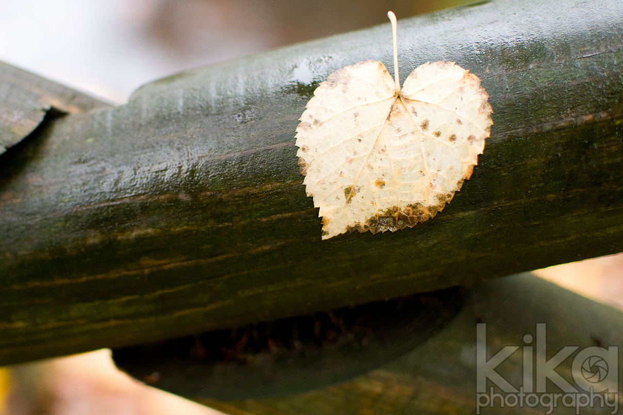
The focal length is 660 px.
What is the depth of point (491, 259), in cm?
20.3
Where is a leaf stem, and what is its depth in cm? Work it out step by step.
Pixel: (395, 47)
Edges: (391, 10), (398, 91)
Span in the image = √((398 - 391)² + (91 - 10)²) = 81 px
Physical span ≈ 2.5 cm
Distance from the camera = focal length · physical span / span in the image = 660 · 2.5 / 81 = 20.4 cm
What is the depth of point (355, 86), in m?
0.203
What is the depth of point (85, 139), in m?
0.220
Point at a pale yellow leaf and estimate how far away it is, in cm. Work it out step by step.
Pixel: (390, 144)
Edges: (307, 190), (486, 93)
Span in the image = √((486 - 307)² + (190 - 93)²) = 204 px
Physical span ≈ 6.0 cm
Distance from the camera = focal length · physical span / span in the image = 660 · 6.0 / 204 = 19.4 cm
